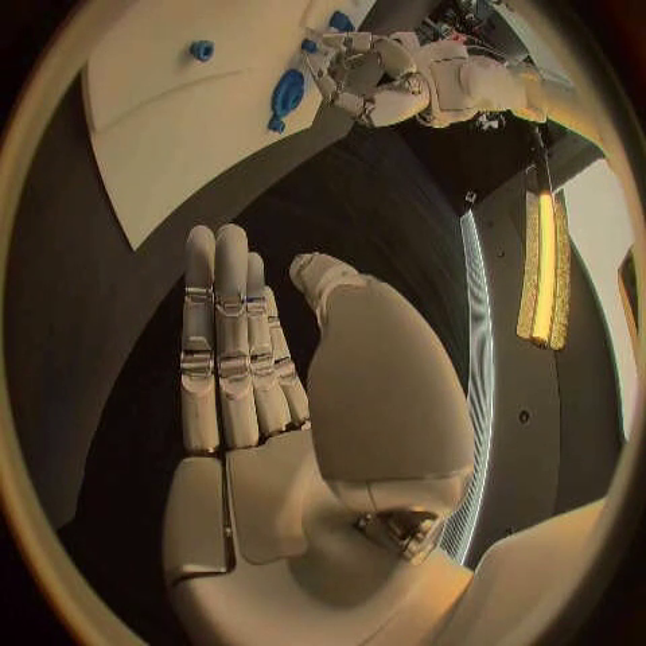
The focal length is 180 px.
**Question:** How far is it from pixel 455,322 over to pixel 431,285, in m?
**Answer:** 0.495

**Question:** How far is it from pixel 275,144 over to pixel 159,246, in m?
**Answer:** 0.255

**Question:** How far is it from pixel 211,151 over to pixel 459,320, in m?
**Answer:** 2.115

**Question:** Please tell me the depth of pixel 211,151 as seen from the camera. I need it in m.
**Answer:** 0.152

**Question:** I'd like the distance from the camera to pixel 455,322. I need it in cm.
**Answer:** 147.8

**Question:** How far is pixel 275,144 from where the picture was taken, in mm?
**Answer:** 280

